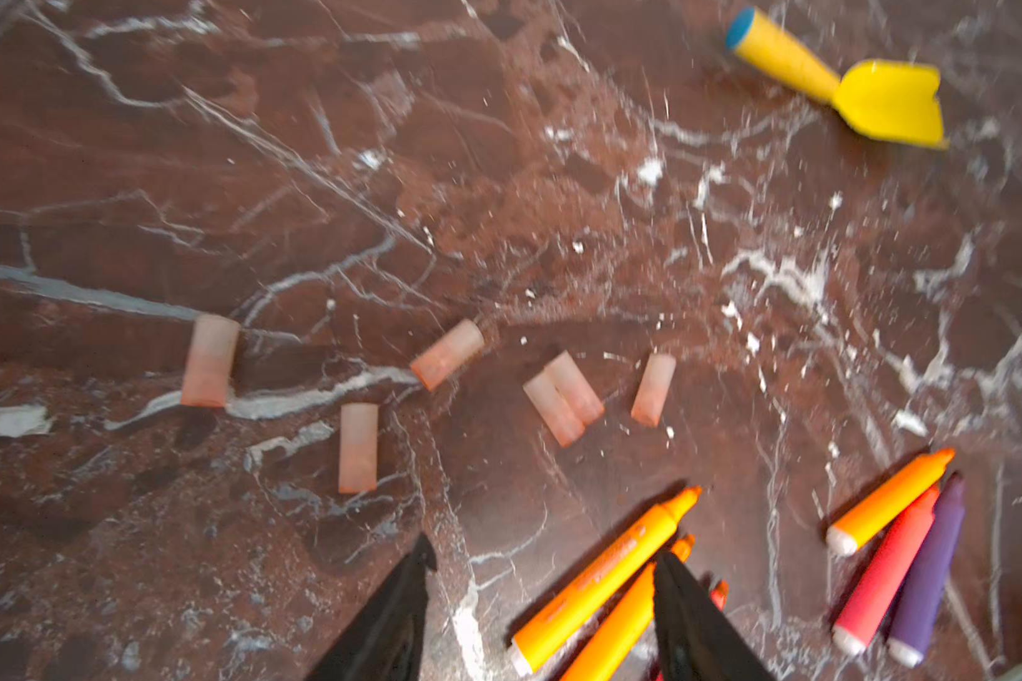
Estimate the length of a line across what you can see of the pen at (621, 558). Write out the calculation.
Real size: about 12.1 cm
Opposite edges: (514, 664), (696, 486)
Apparent size = sqrt((696 - 514)^2 + (664 - 486)^2) = 255 px
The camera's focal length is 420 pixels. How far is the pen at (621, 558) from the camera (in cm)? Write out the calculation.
Distance from the camera = focal length * real size / apparent size = 420 * 12.1 / 255 = 19.9 cm
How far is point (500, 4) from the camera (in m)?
0.278
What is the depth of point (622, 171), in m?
0.275
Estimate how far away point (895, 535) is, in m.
0.259
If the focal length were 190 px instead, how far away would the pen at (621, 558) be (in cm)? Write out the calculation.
Distance from the camera = focal length * real size / apparent size = 190 * 12.1 / 255 = 9.0 cm
